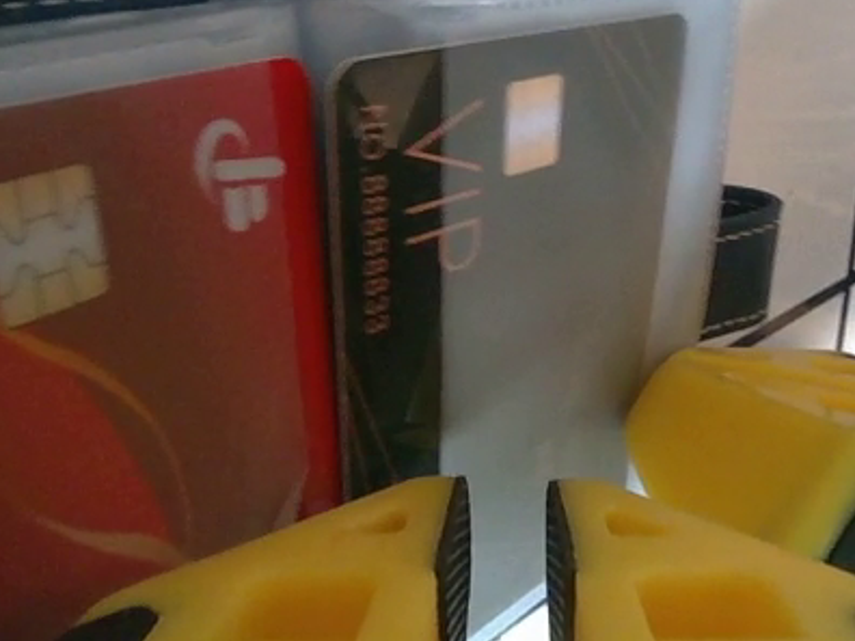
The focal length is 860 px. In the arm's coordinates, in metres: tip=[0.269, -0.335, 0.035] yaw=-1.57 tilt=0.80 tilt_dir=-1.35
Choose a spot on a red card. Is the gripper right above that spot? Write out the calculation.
Red card: pixel (26, 398)
Where the gripper would land: (437, 470)
Offset right in the image ~ -0.042 m
Offset up in the image ~ 0.027 m
Image right, in the arm's axes = (cos(yaw), sin(yaw)) = (cos(-1.57), sin(-1.57)) = (0.001, -1.000)
Image up, in the arm's axes = (-sin(yaw), cos(yaw)) = (1.000, 0.001)
Move = offset right * image right + offset up * image up = -0.042 * (0.001, -1.000) + 0.027 * (1.000, 0.001) = (0.027, 0.042) m
New position = tip + move = (0.269, -0.335) + (0.027, 0.042) = (0.296, -0.293) m
Distance to move = sqrt(0.027**2 + 0.042**2) = 0.050 m
Lined up (within 0.02 m)? 0.050 >= 0.02, so no
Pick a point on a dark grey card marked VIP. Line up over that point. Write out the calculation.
Dark grey card marked VIP: pixel (402, 264)
Where the gripper would land: (437, 470)
Offset right in the image ~ -0.005 m
Offset up in the image ~ 0.029 m
Image right, in the arm's axes = (cos(yaw), sin(yaw)) = (cos(-1.57), sin(-1.57)) = (0.001, -1.000)
Image up, in the arm's axes = (-sin(yaw), cos(yaw)) = (1.000, 0.001)
Move = offset right * image right + offset up * image up = -0.005 * (0.001, -1.000) + 0.029 * (1.000, 0.001) = (0.029, 0.005) m
New position = tip + move = (0.269, -0.335) + (0.029, 0.005) = (0.298, -0.330) m
Distance to move = sqrt(0.029**2 + 0.005**2) = 0.029 m
Lined up before the move (within 0.02 m)? 0.029 >= 0.02, so no
